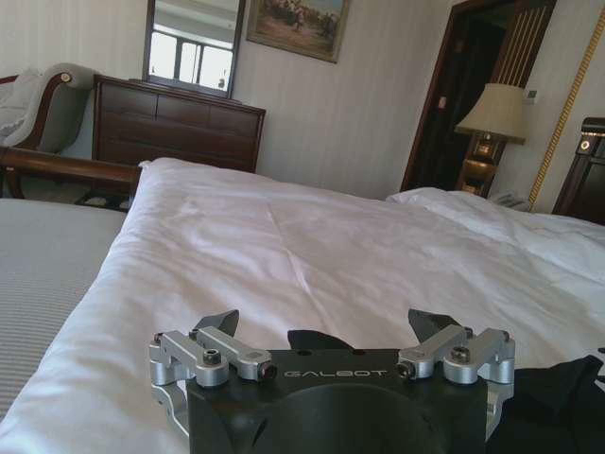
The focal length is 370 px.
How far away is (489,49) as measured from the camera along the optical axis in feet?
10.81

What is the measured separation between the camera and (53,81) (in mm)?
2175

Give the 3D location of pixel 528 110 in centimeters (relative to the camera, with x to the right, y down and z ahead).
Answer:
(146.2, -79.8, 241.6)

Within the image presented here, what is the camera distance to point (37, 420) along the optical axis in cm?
28.7

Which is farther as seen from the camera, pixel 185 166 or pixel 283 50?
pixel 283 50

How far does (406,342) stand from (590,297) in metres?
0.60

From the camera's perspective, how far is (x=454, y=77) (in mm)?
3376

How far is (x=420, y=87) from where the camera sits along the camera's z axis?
11.492 ft

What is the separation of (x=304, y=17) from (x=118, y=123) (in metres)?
1.71

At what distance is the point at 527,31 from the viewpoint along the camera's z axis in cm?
245.9

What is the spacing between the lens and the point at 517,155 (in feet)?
8.05

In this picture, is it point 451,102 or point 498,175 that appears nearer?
point 498,175

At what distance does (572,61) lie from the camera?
2.17 metres

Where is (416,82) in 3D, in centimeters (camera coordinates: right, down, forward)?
(104.5, -140.2, 347.8)

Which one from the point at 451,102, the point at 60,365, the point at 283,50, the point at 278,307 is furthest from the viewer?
the point at 451,102

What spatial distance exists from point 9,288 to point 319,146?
9.731 ft

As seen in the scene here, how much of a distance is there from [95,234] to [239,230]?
0.53 metres
